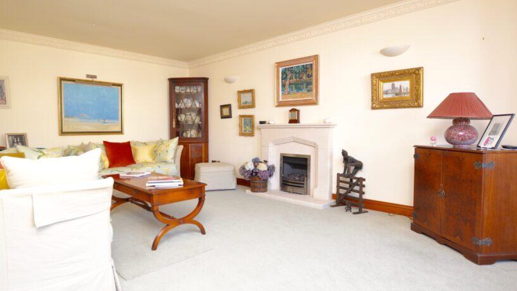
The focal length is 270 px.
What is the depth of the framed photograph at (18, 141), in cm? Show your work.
Endpoints: (5, 141), (28, 139)
Real size ≈ 30.6 cm
Apparent size = √((28 − 5)² + (141 − 139)²) = 23 px
Distance = focal length × real size / apparent size = 270 × 30.6 / 23 = 359.2 cm
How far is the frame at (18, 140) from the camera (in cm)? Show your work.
Endpoints: (5, 140), (28, 140)
Real size ≈ 30.7 cm
Apparent size = 28 − 5 = 23 px
Distance = focal length × real size / apparent size = 270 × 30.7 / 23 = 360.4 cm
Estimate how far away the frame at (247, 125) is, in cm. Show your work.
Endpoints: (246, 114), (246, 136)
Real size ≈ 39.1 cm
Apparent size = 136 − 114 = 22 px
Distance = focal length × real size / apparent size = 270 × 39.1 / 22 = 479.9 cm
